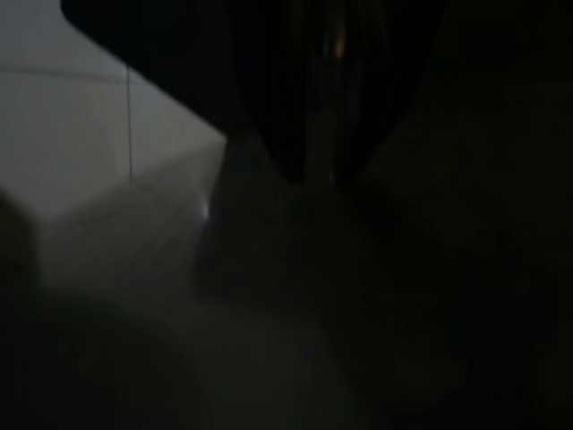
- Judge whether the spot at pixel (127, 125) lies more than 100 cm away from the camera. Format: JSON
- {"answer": false}
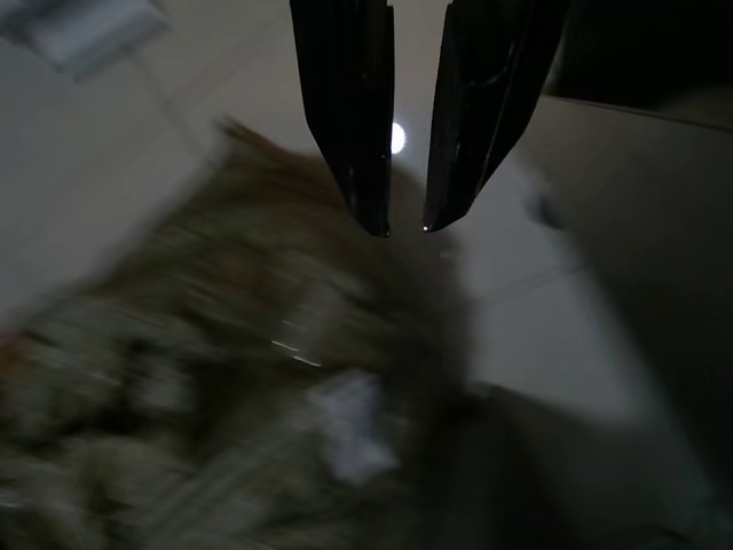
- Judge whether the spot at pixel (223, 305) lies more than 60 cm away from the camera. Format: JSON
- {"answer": false}
